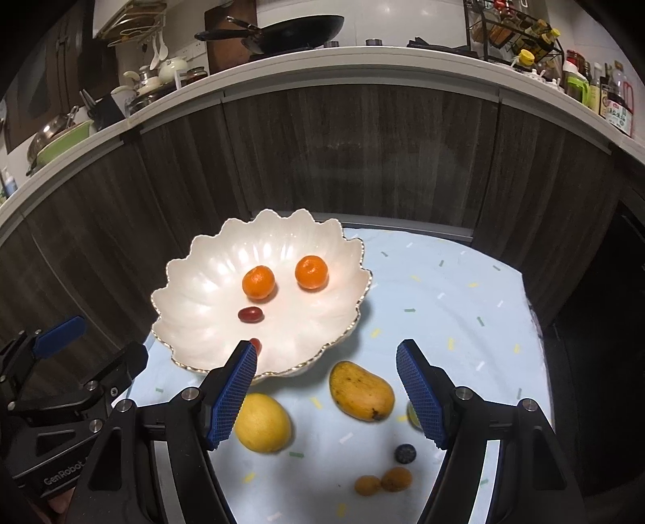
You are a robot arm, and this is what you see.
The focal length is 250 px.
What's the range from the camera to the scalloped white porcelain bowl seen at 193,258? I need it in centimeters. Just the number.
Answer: 34.3
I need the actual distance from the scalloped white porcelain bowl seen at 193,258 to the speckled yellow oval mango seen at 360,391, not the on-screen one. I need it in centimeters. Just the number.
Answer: 30.1
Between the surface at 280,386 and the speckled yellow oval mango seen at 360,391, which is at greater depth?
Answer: surface at 280,386
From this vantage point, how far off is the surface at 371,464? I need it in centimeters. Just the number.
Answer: 18.3
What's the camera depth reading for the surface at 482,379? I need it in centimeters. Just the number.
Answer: 22.4
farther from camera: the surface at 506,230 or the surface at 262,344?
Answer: surface at 506,230
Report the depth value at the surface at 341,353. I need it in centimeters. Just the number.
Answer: 27.7
